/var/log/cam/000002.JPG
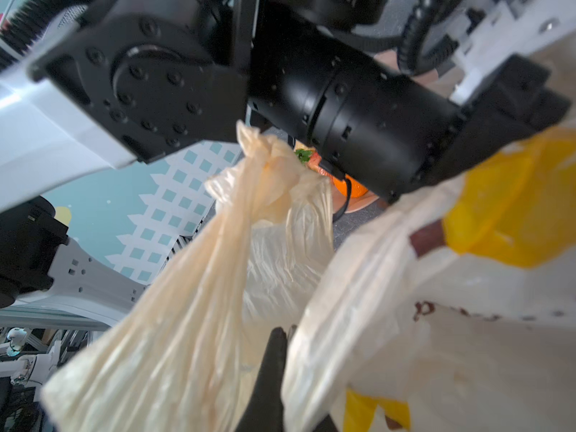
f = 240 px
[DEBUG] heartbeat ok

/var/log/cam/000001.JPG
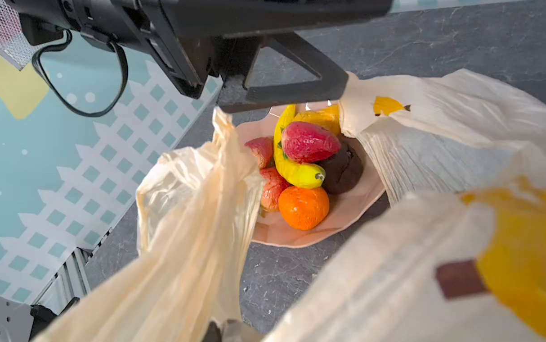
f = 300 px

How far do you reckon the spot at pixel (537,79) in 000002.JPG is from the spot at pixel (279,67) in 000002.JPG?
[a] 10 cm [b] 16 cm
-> [a] 10 cm
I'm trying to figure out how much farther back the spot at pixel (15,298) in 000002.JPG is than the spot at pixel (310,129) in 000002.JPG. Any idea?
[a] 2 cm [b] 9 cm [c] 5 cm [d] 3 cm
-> [b] 9 cm
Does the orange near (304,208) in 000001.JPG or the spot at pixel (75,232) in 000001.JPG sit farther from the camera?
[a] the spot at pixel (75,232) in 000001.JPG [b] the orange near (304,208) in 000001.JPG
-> [a] the spot at pixel (75,232) in 000001.JPG
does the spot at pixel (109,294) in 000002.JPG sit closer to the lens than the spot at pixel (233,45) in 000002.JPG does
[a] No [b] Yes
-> [a] No
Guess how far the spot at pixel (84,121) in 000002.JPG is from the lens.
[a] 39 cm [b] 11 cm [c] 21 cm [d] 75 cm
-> [b] 11 cm
